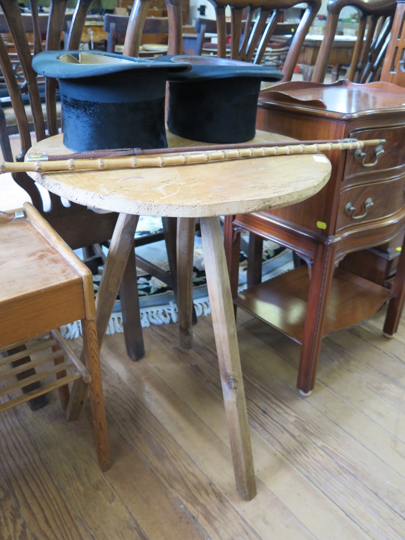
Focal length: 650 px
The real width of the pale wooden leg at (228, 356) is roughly 0.04 m.
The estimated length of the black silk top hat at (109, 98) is 0.27 m.
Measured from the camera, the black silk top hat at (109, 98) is 1.21 m away.
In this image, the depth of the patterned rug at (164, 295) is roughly 2.20 m.
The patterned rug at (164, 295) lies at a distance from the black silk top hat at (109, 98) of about 1.08 m.
